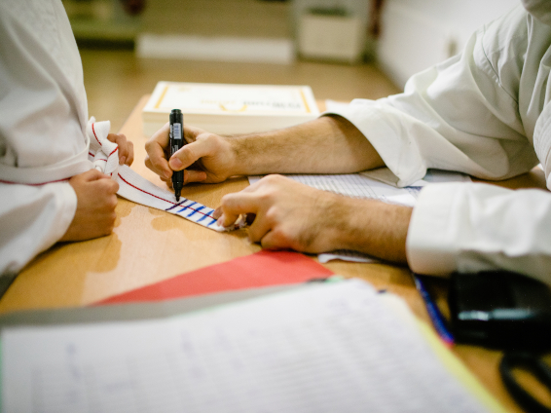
* **the black marker pen longest visible dimension:** 124 mm
* **length estimate for the stack of paper at <230, 107>:** 312 mm
* **nearer item, the red paper sheet at <230, 278> vs the stack of paper at <230, 107>:** the red paper sheet
